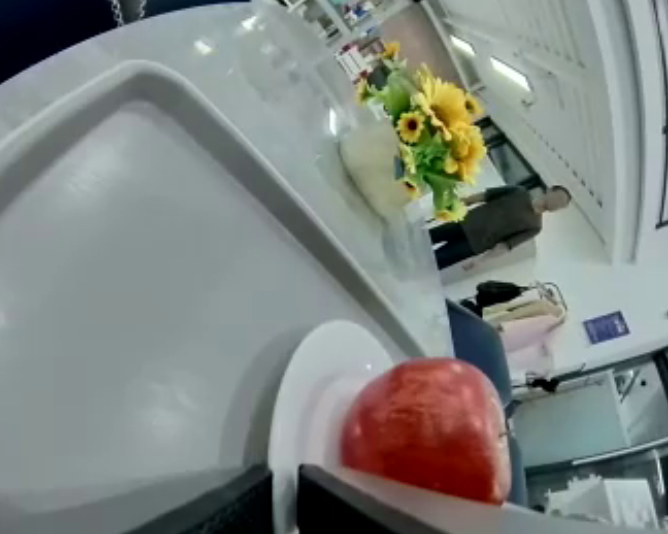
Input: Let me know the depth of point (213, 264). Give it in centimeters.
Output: around 12.9 cm
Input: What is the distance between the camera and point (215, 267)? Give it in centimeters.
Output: around 12.9 cm
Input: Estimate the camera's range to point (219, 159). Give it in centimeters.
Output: around 15.6 cm
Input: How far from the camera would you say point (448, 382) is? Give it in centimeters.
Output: around 12.6 cm
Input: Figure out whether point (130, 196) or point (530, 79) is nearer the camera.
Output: point (130, 196)
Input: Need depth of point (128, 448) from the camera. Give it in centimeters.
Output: around 6.8 cm
